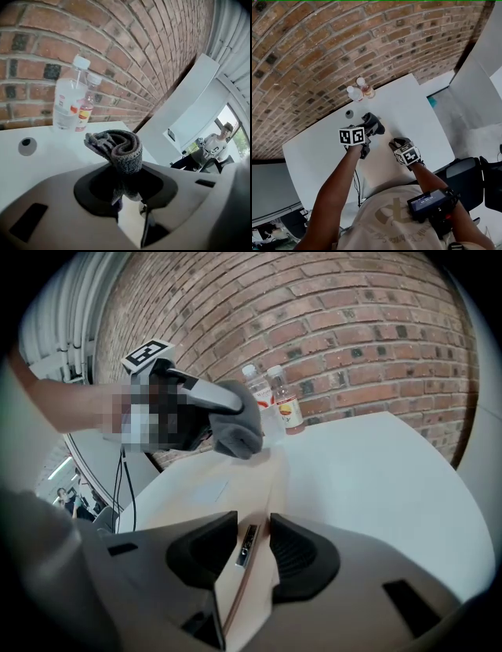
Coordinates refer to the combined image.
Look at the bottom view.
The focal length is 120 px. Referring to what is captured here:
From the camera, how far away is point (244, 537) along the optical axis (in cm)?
9.9

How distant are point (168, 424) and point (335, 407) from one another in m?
0.42

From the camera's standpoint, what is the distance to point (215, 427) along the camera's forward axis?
0.466 ft

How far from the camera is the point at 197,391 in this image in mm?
119

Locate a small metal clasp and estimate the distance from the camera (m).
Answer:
(245, 543), 0.094 m

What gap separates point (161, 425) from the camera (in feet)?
0.42

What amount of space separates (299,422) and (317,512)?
0.26 metres

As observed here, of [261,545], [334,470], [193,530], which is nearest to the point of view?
[193,530]

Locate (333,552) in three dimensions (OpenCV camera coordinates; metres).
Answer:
(0.040, 0.049, 0.042)

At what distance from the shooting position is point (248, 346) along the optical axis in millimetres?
293

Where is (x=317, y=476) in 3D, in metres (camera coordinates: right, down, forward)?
(0.113, 0.039, 0.191)

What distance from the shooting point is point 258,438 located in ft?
0.51

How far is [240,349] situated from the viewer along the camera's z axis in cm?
30.3

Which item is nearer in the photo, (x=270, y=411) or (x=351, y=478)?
(x=351, y=478)

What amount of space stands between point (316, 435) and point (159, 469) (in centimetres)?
147.4

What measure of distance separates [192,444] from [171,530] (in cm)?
12.9

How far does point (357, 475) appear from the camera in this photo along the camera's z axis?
15.0 centimetres

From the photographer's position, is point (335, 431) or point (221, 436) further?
point (335, 431)
